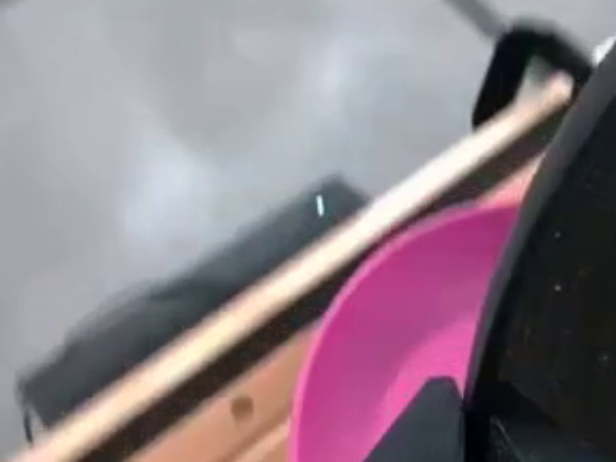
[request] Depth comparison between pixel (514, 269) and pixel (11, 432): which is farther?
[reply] pixel (11, 432)
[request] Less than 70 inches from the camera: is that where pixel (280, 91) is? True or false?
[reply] true
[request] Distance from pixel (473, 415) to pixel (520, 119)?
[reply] about 16.6 inches
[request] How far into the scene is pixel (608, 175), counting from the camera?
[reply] about 4.1 inches
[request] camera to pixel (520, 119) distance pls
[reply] about 18.7 inches
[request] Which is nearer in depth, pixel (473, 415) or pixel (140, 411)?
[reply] pixel (473, 415)
